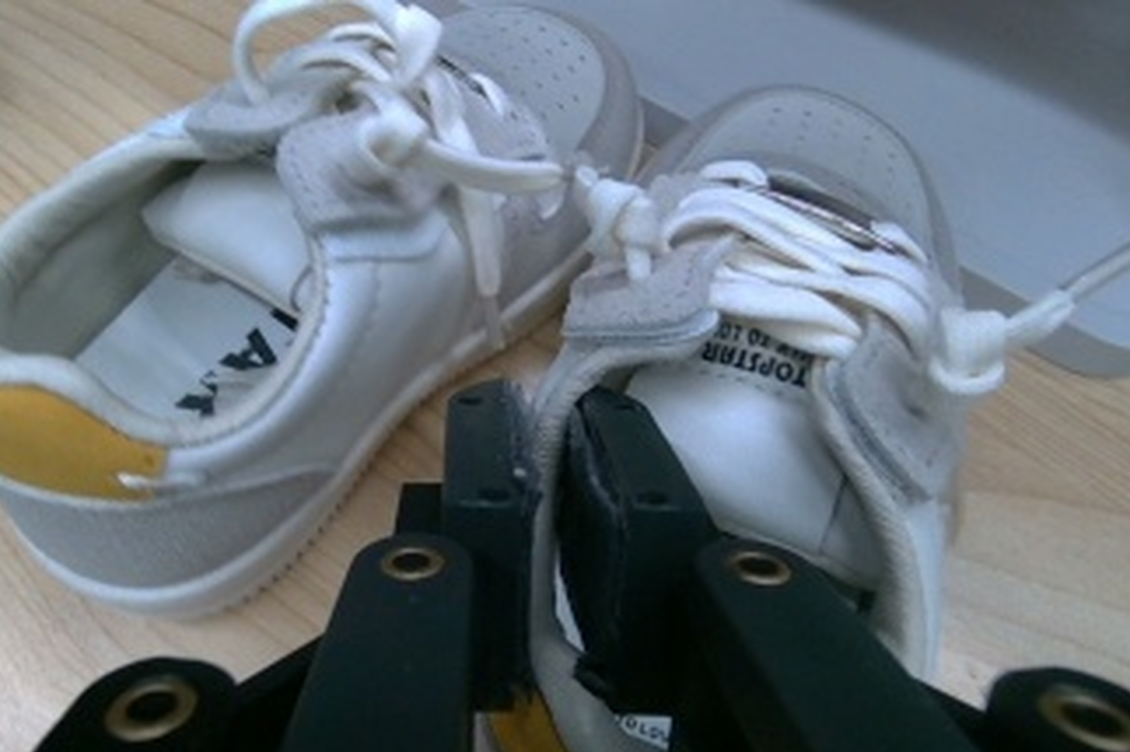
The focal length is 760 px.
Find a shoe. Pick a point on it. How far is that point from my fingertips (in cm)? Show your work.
Where the fingertips would meet: pixel (538, 463), depth ≈ 11.2 cm
Shoe: pixel (194, 330), depth ≈ 15.1 cm
Forward = object depth - fingertip depth = 15.1 - 11.2 = 3.9 cm
Right of the fingertips ≈ -6.5 cm
Down from the fingertips ≈ -2.4 cm
Straight-line distance = √(forward² + right² + down²) = √(3.9² + (-6.5)² + (-2.4)²) = 8.0 cm
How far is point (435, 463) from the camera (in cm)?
16.5
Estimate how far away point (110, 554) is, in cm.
11.9
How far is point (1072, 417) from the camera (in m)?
0.172
